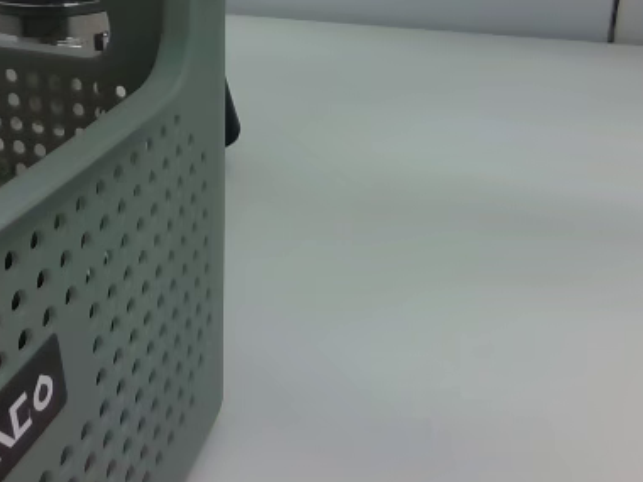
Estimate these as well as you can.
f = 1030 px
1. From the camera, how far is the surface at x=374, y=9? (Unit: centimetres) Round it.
Roughly 86 cm.
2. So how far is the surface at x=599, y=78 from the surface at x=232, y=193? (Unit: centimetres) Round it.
Roughly 31 cm.
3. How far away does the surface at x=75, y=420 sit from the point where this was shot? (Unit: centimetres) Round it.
Roughly 26 cm.
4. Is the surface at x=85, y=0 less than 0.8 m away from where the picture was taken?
Yes.
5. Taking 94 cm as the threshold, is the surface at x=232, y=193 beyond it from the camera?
No.
